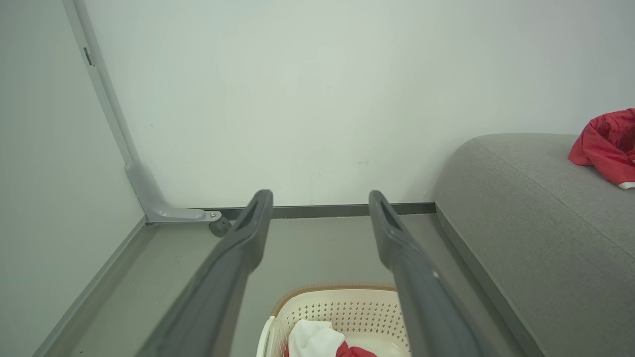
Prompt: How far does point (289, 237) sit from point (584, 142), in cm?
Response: That's roughly 74.1 centimetres.

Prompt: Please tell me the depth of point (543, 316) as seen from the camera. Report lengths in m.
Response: It's 0.405 metres away.

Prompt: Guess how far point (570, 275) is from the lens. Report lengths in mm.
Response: Looks like 370 millimetres.

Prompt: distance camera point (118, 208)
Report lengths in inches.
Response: Looks like 23.6 inches.

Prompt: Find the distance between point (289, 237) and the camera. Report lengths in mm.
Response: 758 millimetres, roughly.

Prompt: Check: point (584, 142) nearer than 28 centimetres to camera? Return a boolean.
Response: False

